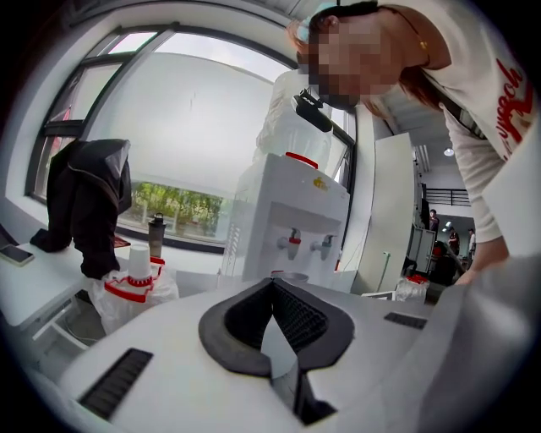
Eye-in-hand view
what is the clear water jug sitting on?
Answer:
it's sitting on top of the white water dispenser.
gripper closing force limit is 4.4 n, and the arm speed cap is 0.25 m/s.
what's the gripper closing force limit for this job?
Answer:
the gripper closing force limit is 4.4 n.
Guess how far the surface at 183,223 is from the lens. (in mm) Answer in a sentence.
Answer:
That's 829 millimetres.
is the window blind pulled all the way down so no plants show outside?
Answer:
no, green plants are visible below the blind.
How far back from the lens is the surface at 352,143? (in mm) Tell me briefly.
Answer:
Around 1349 millimetres.
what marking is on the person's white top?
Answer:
there's red cursive-style lettering on it.
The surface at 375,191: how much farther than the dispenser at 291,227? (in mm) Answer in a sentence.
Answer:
Depth difference is 836 millimetres.
